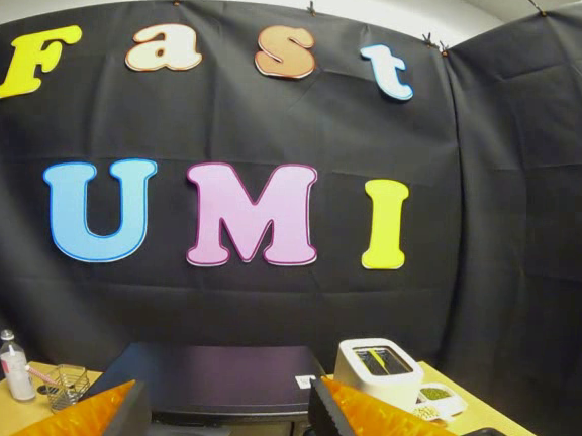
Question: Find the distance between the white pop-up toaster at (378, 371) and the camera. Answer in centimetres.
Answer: around 49.3 centimetres

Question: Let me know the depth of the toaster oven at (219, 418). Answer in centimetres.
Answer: around 29.6 centimetres

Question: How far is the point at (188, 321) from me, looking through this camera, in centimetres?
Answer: around 80.6 centimetres

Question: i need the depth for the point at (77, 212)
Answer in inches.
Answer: around 29.4 inches

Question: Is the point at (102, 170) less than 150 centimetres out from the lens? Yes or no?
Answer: yes

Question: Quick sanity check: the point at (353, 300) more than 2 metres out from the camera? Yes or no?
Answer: no

